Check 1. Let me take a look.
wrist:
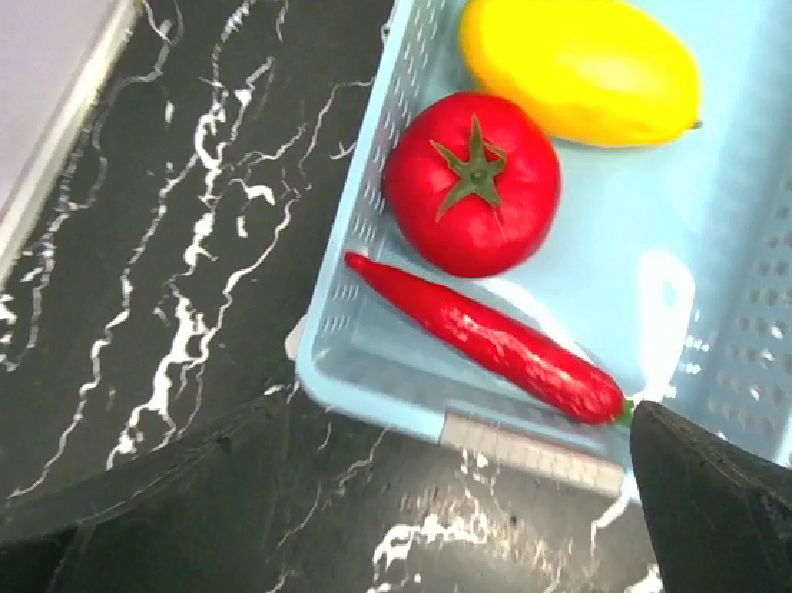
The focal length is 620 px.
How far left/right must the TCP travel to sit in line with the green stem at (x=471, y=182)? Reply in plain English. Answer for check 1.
The arm's lateral step to align the jaws with the green stem at (x=471, y=182) is 0.2 in to the right.
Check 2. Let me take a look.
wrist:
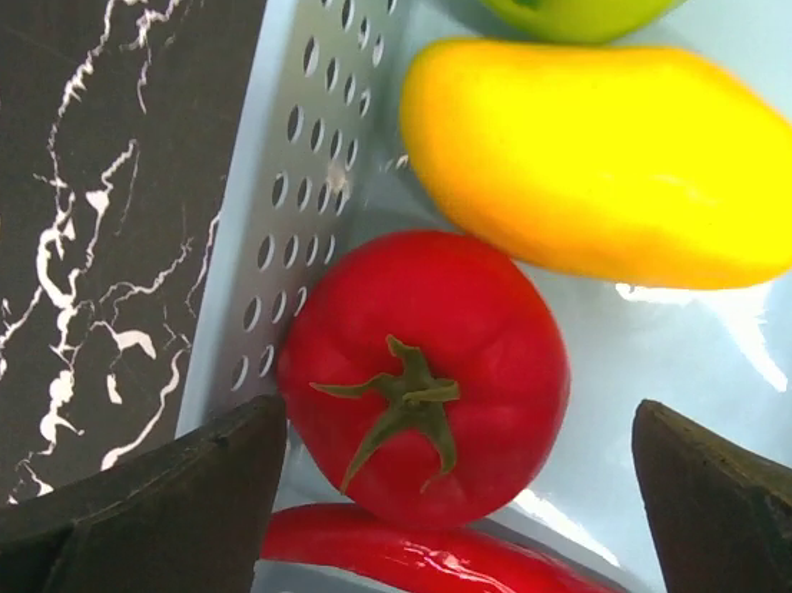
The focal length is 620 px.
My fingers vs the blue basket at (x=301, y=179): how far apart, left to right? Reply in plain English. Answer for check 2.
With respect to the gripper tips, the lateral displacement of the blue basket at (x=301, y=179) is 1.5 in to the left.
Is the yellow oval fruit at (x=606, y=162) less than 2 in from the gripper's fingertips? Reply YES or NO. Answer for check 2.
NO
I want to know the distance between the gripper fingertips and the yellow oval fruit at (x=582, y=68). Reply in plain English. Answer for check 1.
Distance from the claw tips to the yellow oval fruit at (x=582, y=68) is estimated at 7.8 in.
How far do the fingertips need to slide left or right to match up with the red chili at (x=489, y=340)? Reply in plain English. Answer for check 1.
The lateral offset of the red chili at (x=489, y=340) from the gripper fingertips is 0.5 in to the right.
